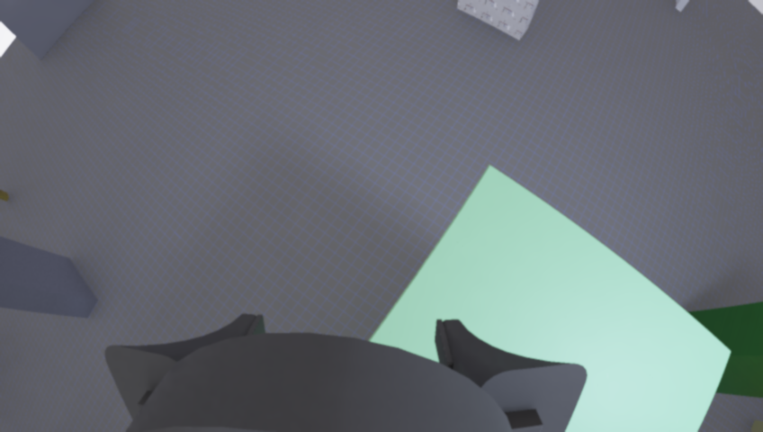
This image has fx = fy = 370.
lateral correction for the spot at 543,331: Right 0.21 metres.
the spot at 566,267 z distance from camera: 0.43 metres.
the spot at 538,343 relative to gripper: Right 0.20 metres / down 0.20 metres / forward 0.25 metres.
